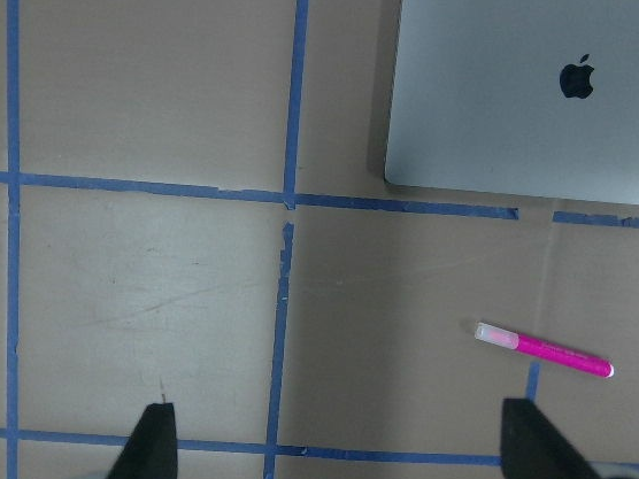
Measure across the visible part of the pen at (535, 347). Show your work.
Actual span ≈ 13.7 cm
Opposite edges: (475, 329), (614, 371)
Span in pixels = sqrt((614 - 475)^2 + (371 - 329)^2) = 145 px
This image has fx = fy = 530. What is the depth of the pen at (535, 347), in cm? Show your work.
Depth = focal length * actual span / span in pixels = 530 * 13.7 / 145 = 50.1 cm
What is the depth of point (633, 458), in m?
0.516
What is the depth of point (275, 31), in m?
0.452
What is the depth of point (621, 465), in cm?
51.7
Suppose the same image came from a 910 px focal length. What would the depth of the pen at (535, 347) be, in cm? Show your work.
Depth = focal length * actual span / span in pixels = 910 * 13.7 / 145 = 86.0 cm
